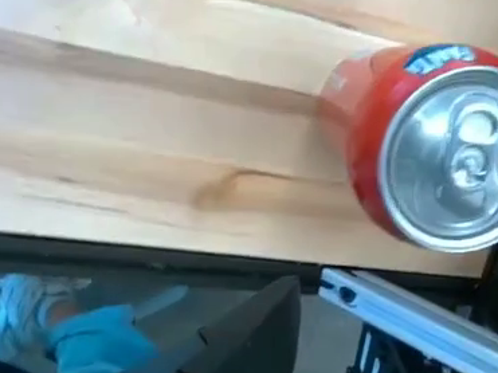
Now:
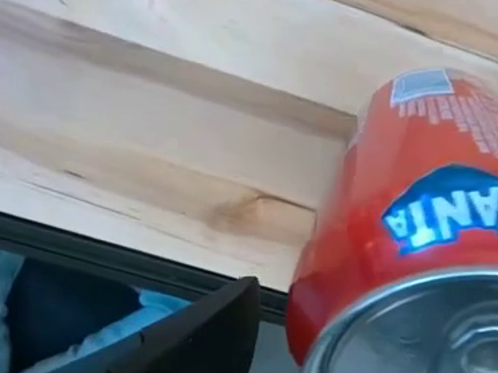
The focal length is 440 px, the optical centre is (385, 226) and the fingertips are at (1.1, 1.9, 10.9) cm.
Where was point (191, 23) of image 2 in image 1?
[172, 35]
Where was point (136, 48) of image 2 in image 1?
[125, 60]
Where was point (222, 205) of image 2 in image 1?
[205, 187]
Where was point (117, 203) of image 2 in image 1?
[108, 201]
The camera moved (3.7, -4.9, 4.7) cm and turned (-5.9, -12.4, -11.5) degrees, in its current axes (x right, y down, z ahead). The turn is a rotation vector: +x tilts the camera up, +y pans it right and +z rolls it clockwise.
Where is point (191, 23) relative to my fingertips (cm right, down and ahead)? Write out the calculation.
Match in image 1: (172, 35)
Lens distortion: small
Corrected for the turn = (172, 35) rotated by (5.9, 12.4, 11.5) degrees = (316, -35)
Disparity in x = 316 - 191 = 125 px
Pixels from centre = 316 - 385 = -69 px
Depth = (focal length * move right - pixels from centre * move ahead) / disparity = (440 * 3.7 - (-69) * 4.7) / 125 = (1628 - (-324.3)) / 125 = 1952.3 / 125 = 15.6 cm
Right of the camera ≈ -7.0 cm
Down from the camera ≈ -7.3 cm
From the fingertips = (right, down, depth) - fingertips = (-7.0, -7.3, 15.6) - (1.1, 1.9, 10.9) = (-8.1, -9.2, 4.7) cm
Between the fingers? no
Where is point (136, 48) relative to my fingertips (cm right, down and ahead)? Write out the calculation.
Match in image 1: (125, 60)
Lens distortion: small
Corrected for the turn = (125, 60) rotated by (5.9, 12.4, 11.5) degrees = (271, -14)
Disparity in x = 271 - 136 = 135 px
Pixels from centre = 271 - 385 = -114 px
Depth = (focal length * move right - pixels from centre * move ahead) / disparity = (440 * 3.7 - (-114) * 4.7) / 135 = (1628 - (-535.8)) / 135 = 2163.8 / 135 = 16.0 cm
Right of the camera = (x - centre x) * depth / focal length = (136 - 385) * 16.0 / 440 = -9.1 cm
Down from the camera = (y - centre y) * depth / focal length = (48 - 226) * 16.0 / 440 = -6.5 cm
From the fingertips = (right, down, depth) - fingertips = (-9.1, -6.5, 16.0) - (1.1, 1.9, 10.9) = (-10.2, -8.4, 5.1) cm
Between the fingers? no
